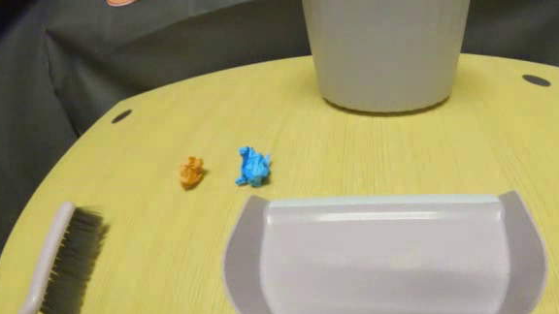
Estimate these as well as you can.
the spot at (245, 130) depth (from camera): 17 inches.
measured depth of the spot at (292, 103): 19 inches.
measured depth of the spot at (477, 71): 20 inches.
